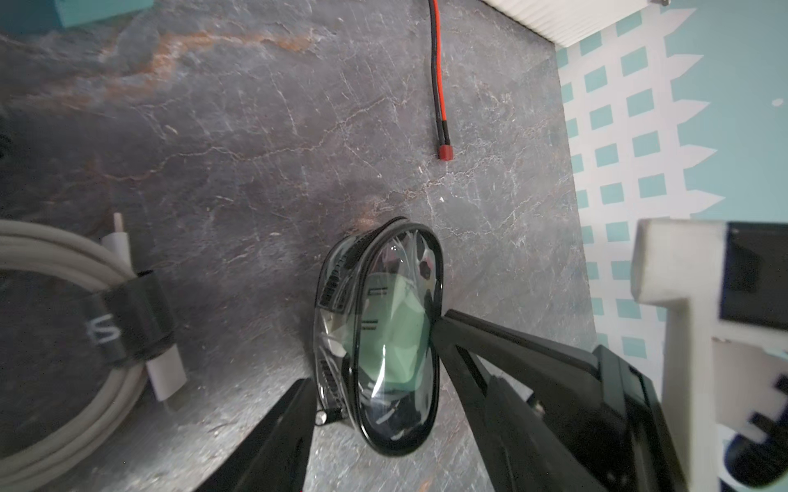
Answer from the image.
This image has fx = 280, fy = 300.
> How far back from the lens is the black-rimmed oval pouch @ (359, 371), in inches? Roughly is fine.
about 5 in
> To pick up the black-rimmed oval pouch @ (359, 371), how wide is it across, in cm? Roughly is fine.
about 6 cm
